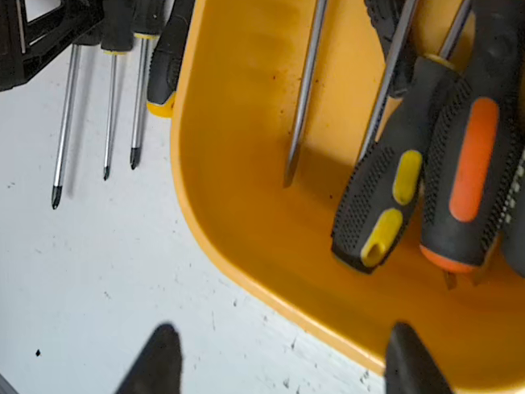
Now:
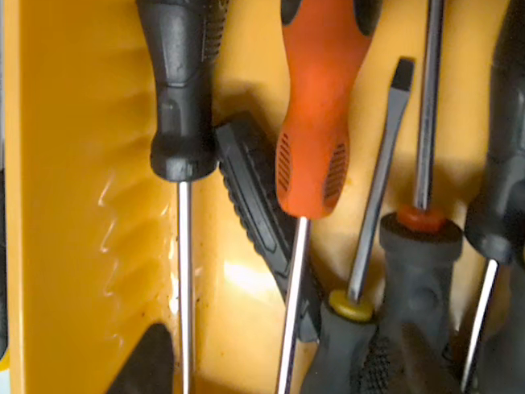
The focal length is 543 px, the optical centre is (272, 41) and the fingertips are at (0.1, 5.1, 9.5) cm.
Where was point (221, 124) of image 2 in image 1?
out of view
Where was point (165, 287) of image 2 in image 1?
[293, 66]
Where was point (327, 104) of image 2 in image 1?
out of view
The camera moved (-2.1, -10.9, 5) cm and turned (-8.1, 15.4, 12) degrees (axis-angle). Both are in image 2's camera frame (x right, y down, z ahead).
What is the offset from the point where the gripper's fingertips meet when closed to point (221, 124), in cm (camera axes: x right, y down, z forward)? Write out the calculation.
In image 1: out of view, so can't triangulate
Depth by eye: about 18.4 cm
Right of the camera: about -1.7 cm
Down from the camera: about 2.6 cm
From the fingertips = (right, down, depth) - fingertips = (-1.7, 2.6, 18.4) - (0.1, 5.1, 9.5) = (-1.8, -2.5, 8.9) cm
Between the fingers? no
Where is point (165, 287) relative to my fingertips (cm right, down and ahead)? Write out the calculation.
In image 1: (293, 66)
Lens distortion: small
Without the rotation = (293, 66) rotated by (8.1, -15.4, -12) degrees = (142, -1)
Disparity in y = -1 - 287 = -288 px
Pixels from centre = -1 - 41 = -42 px
Depth = (focal length * move down - pixels from centre * move ahead) / disparity = (543 * (-10.9) - (-42) * 5) / (-288) = (-5918.7 - (-210)) / (-288) = -5708.7 / (-288) = 19.8 cm
Right of the camera: about -3.9 cm
Down from the camera: about 8.4 cm
From the fingertips = (right, down, depth) - fingertips = (-3.9, 8.4, 19.8) - (0.1, 5.1, 9.5) = (-4.0, 3.3, 10.3) cm
Between the fingers? no
